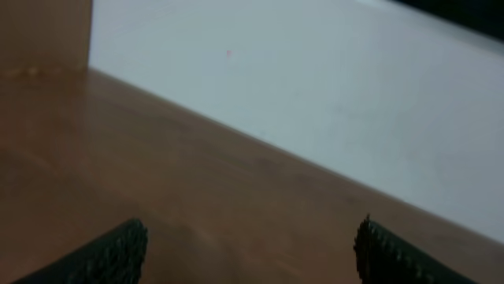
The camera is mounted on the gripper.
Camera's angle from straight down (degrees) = 65
